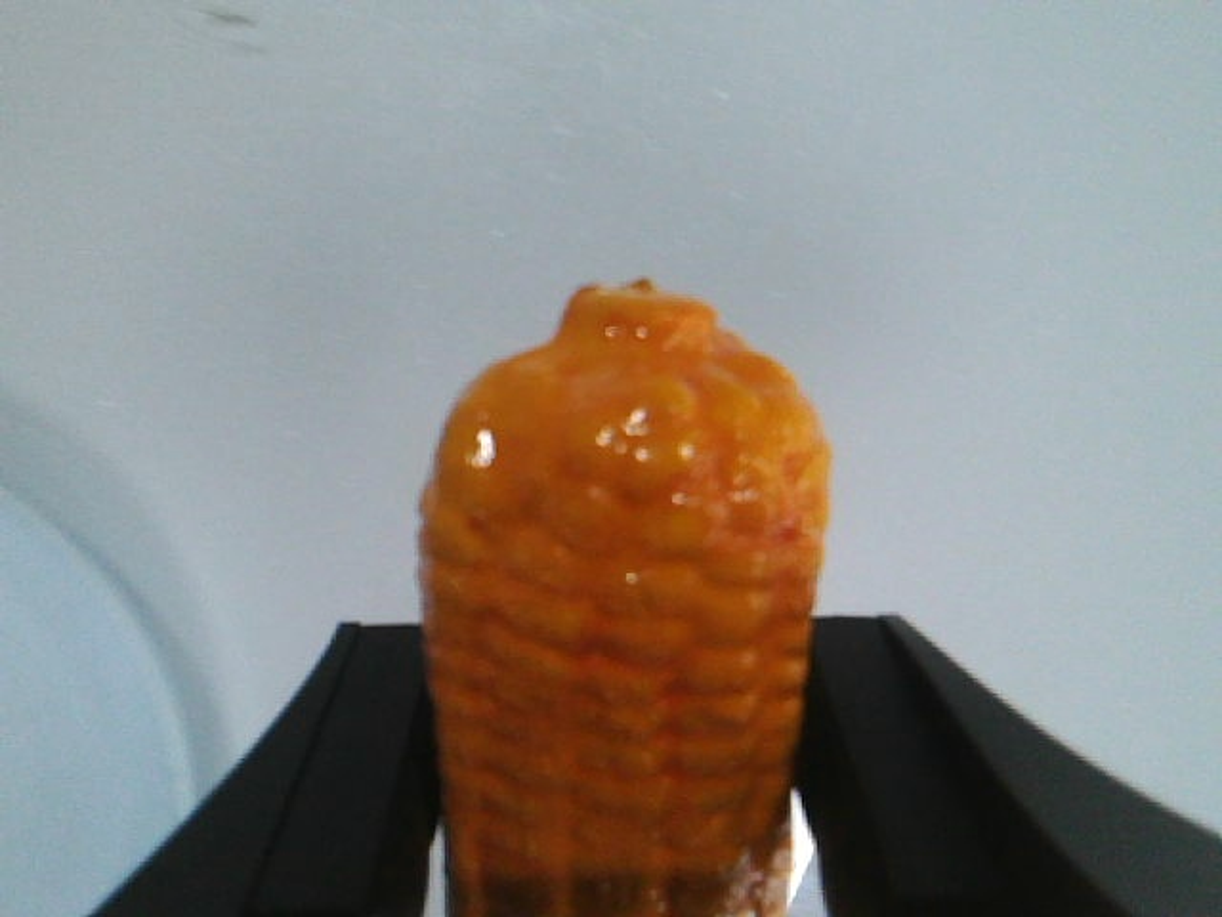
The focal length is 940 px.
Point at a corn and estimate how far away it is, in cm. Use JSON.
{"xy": [625, 501], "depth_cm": 8.5}
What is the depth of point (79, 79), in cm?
22.5
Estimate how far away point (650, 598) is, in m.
0.087
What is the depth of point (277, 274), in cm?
22.7
